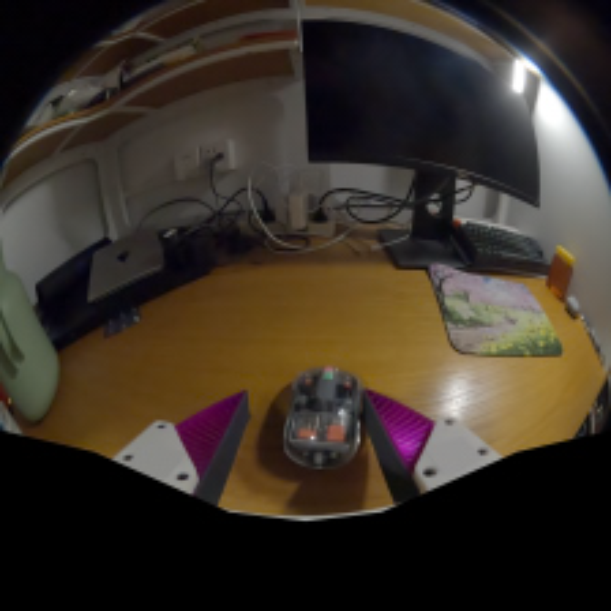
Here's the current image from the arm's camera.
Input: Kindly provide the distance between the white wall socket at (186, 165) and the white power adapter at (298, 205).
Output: 36.3 cm
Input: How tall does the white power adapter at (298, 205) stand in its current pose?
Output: 10.7 cm
